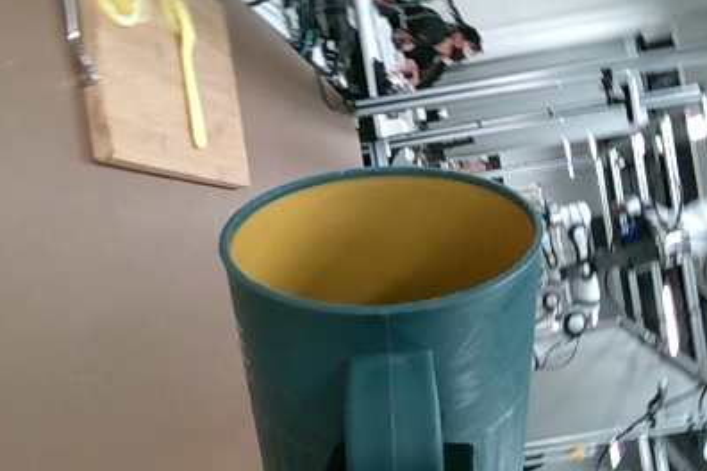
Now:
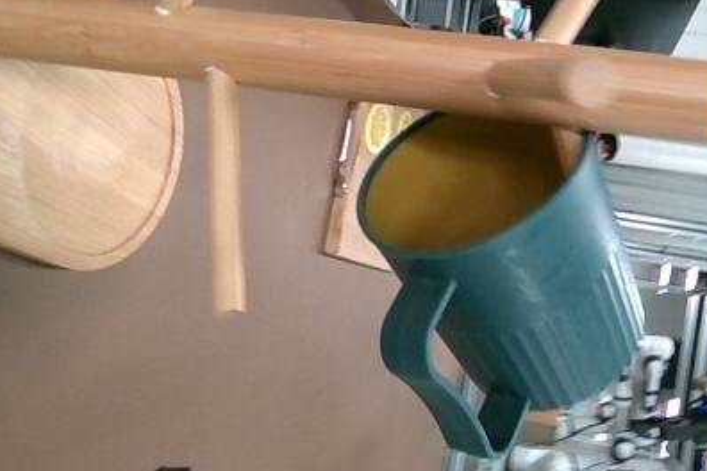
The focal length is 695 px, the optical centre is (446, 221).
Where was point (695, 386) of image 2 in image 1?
[616, 216]
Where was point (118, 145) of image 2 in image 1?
out of view
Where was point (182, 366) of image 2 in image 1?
out of view
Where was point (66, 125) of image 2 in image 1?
out of view
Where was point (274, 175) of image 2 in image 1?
out of view
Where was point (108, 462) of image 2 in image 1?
out of view
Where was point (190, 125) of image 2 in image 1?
out of view
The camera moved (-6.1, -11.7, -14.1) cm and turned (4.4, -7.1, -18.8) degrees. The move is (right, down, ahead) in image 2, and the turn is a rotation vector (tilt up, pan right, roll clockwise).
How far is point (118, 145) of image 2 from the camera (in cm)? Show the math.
In image 1: out of view, so can't triangulate
Depth by eye: about 37.2 cm
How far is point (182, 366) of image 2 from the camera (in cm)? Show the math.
In image 1: out of view, so can't triangulate
Depth by eye: about 48.9 cm
